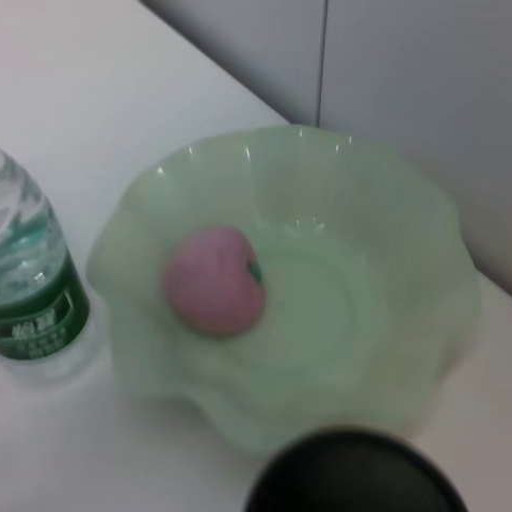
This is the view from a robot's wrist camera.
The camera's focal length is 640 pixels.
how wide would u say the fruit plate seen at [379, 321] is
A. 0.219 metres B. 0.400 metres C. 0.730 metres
A.
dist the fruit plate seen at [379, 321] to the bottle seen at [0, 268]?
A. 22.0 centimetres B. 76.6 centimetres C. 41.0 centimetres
A.
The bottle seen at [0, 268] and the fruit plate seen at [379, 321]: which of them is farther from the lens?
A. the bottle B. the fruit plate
B.
